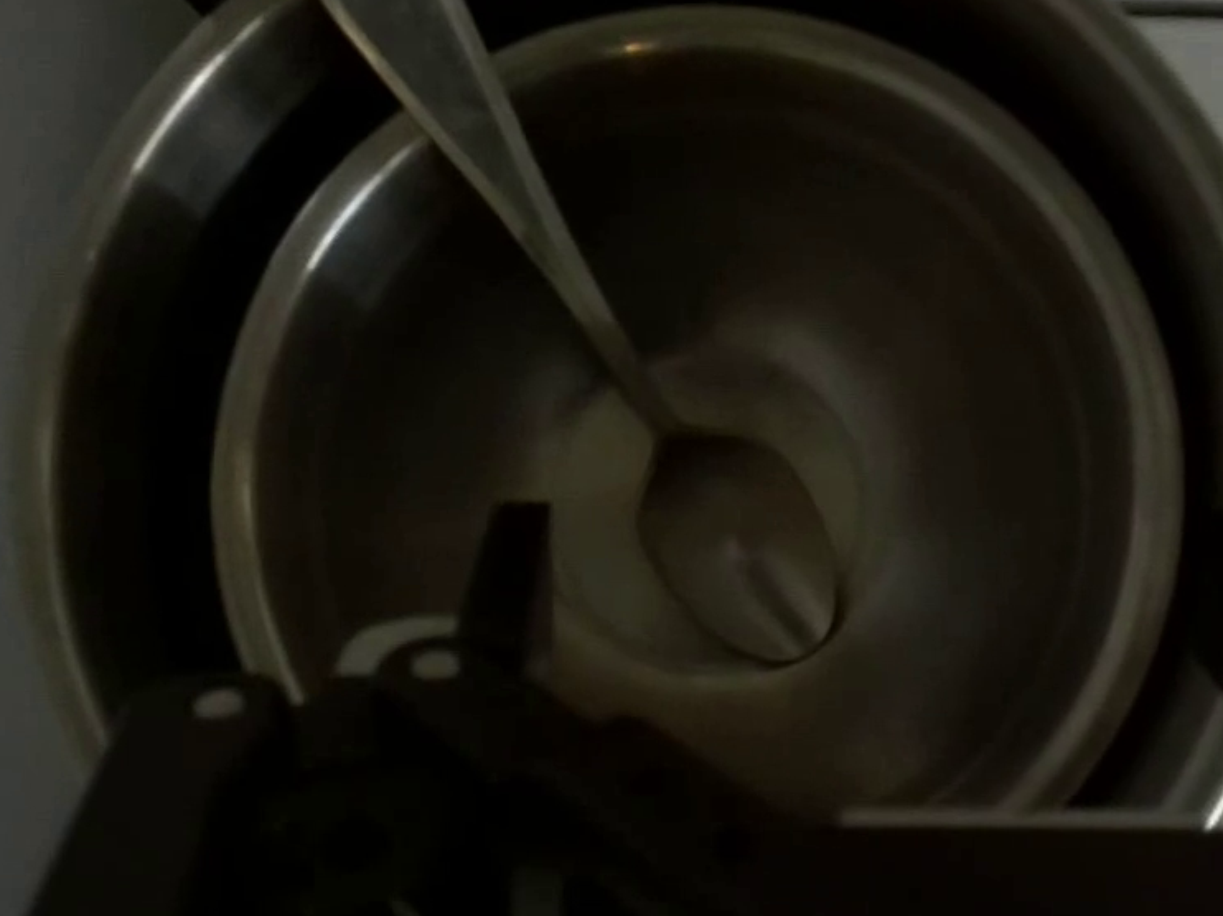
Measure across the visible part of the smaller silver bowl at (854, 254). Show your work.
Physical size: about 17.7 cm
Edges: (259, 288), (1183, 502)
Size in pixels = sqrt((1183 - 259)^2 + (502 - 288)^2) = 948 px
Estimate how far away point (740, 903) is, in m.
0.08
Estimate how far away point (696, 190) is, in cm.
25.9
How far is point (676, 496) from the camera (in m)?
0.29
